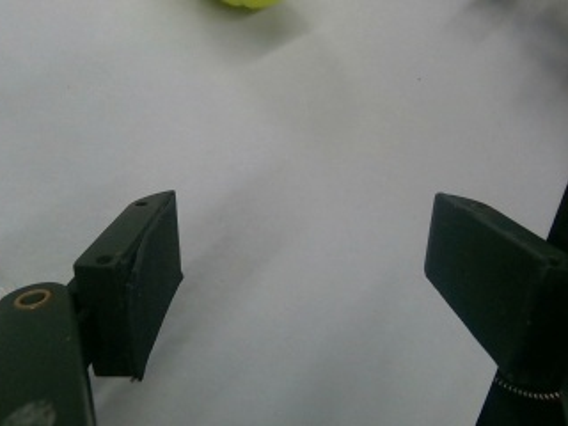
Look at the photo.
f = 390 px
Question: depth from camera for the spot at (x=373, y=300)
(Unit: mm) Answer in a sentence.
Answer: The camera sees the spot at (x=373, y=300) at a depth of 164 millimetres.

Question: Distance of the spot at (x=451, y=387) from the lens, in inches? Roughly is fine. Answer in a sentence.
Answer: In camera coordinates, the spot at (x=451, y=387) has a depth of 6 inches.

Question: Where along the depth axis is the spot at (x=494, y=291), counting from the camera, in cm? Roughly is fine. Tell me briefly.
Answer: The spot at (x=494, y=291) is at a depth of 8 centimetres.

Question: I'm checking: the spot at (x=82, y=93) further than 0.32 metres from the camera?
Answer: nope

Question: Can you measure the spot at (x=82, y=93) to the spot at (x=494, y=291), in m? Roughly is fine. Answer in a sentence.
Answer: A straight line from the spot at (x=82, y=93) to the spot at (x=494, y=291) would be 0.15 metres long.

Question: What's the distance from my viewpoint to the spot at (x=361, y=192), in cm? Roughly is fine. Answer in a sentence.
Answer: Seen from the camera, the spot at (x=361, y=192) lies at a depth of 18 centimetres.

